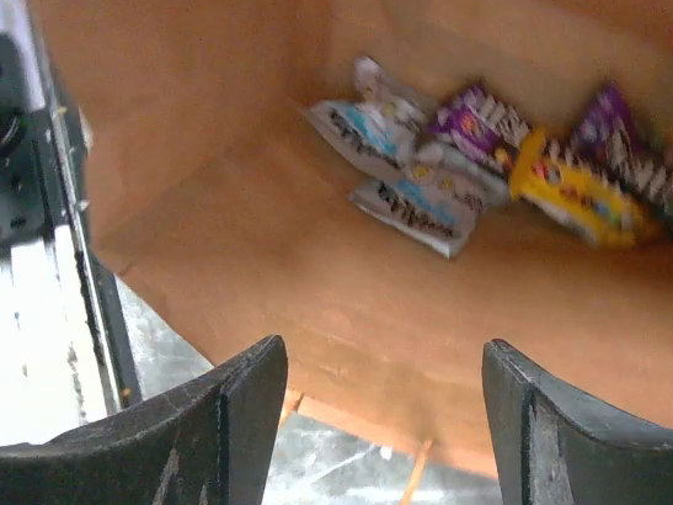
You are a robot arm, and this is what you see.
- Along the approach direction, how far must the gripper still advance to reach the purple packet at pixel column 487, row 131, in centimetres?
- ~24.7 centimetres
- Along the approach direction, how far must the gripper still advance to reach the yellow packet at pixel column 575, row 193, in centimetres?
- ~18.9 centimetres
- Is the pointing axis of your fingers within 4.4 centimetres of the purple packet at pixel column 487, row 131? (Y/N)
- N
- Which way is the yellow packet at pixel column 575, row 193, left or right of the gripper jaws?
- right
